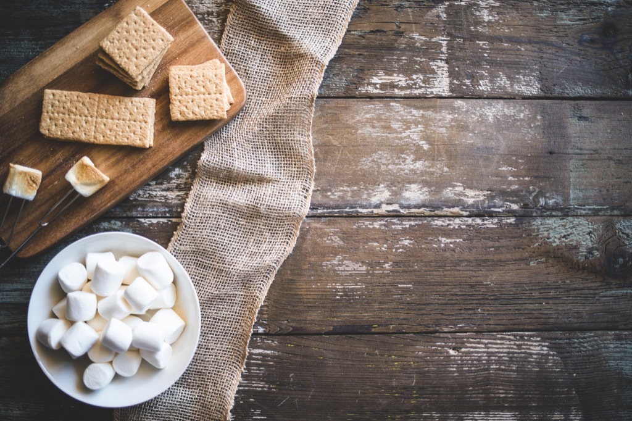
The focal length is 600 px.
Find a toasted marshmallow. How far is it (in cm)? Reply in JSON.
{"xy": [86, 178], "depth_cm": 66.5}
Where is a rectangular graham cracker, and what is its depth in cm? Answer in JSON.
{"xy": [98, 118], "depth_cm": 68.2}
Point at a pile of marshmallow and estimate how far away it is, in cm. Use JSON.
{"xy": [115, 315], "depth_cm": 63.8}
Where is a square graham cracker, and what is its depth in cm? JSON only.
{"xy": [136, 43], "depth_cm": 66.8}
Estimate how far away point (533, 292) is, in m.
0.74
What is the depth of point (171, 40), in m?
0.68
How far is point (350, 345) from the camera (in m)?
0.72
